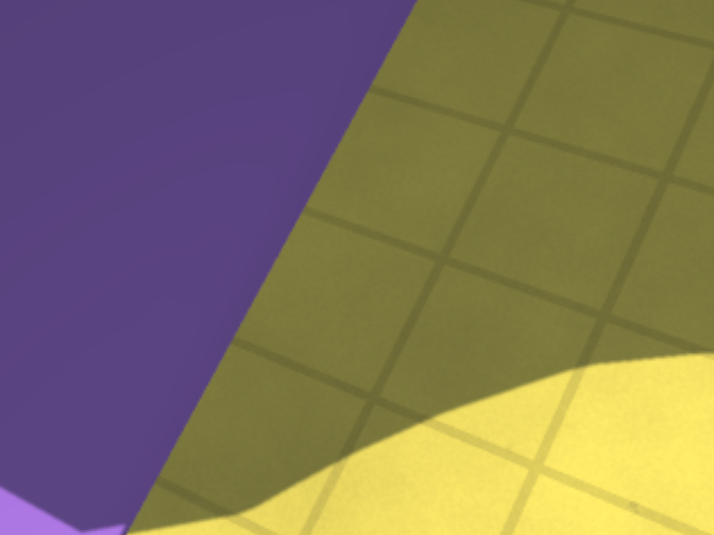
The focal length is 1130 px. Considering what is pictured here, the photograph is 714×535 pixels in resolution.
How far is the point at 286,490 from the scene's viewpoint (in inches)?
8.21

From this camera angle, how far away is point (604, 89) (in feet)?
0.788

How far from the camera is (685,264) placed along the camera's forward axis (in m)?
0.221

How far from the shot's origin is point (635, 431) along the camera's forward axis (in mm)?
208

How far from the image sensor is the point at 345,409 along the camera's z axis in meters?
0.215

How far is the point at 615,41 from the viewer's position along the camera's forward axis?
0.245 m

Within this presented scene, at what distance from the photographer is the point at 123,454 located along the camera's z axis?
0.217 metres

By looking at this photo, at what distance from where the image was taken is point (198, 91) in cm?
25.5
